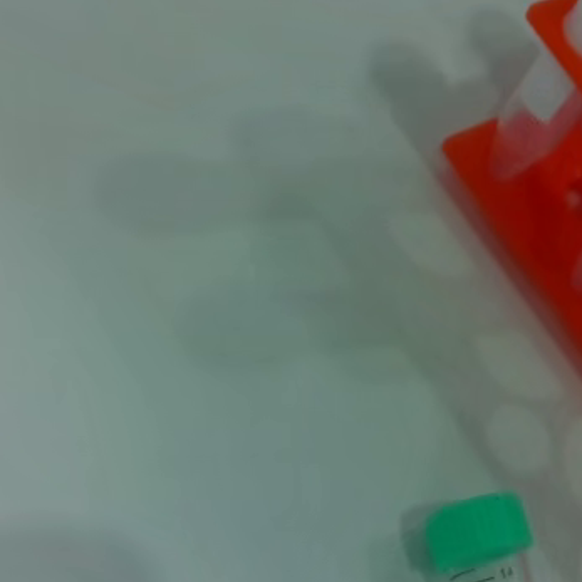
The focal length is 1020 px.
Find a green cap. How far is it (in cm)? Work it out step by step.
Position in the image: (483, 529)
Opposite edges: (427, 545), (526, 517)
Apparent span = sqrt((526 - 427)**2 + (545 - 517)**2) = 103 px
True span ~ 2.0 cm
Distance = focal length * true span / apparent span = 1020 * 2.0 / 103 = 19.8 cm
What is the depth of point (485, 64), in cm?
27.8
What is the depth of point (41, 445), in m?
0.19
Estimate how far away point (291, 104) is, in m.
0.25
